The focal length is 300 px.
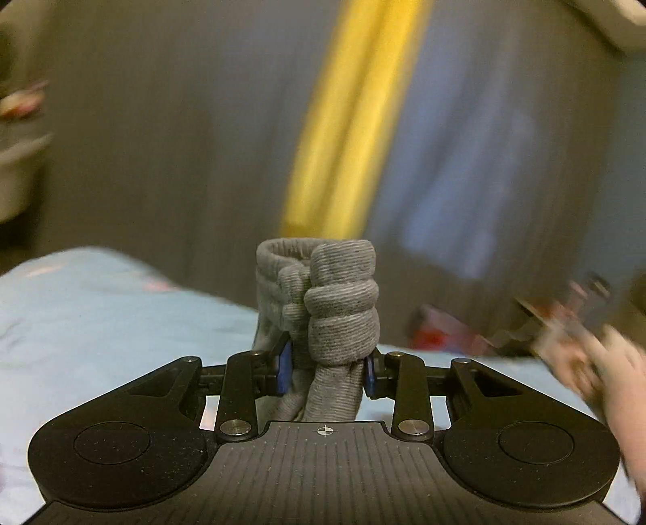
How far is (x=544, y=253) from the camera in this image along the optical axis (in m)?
1.305

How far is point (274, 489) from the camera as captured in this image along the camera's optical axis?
0.044 m

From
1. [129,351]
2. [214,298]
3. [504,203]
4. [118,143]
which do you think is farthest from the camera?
[504,203]

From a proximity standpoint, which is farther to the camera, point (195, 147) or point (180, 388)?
point (195, 147)

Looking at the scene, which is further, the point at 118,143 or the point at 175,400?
the point at 118,143

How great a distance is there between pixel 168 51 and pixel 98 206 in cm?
67.9

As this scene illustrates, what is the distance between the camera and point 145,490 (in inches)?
1.47

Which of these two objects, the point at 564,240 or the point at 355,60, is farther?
the point at 564,240

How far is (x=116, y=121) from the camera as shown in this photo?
87.8 centimetres

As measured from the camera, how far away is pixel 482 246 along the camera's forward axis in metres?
1.305

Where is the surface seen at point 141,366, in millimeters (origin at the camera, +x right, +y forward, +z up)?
(-245, 344, -134)

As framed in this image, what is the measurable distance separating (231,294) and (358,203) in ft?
2.021

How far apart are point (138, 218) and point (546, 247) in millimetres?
1951

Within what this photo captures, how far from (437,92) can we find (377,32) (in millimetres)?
348

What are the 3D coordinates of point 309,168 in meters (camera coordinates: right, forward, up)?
(-0.045, 1.099, 0.382)

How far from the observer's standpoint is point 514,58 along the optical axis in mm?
955

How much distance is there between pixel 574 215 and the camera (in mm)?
1252

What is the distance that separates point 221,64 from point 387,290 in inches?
44.56

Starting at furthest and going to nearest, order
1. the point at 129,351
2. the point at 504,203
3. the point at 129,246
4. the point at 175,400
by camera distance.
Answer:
the point at 504,203, the point at 129,246, the point at 129,351, the point at 175,400

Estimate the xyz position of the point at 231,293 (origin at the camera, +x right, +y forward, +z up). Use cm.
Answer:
(-35.8, 117.6, -9.9)

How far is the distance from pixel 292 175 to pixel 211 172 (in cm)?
30.2

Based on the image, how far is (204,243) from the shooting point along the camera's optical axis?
109.4 cm

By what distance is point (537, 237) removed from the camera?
127.0cm
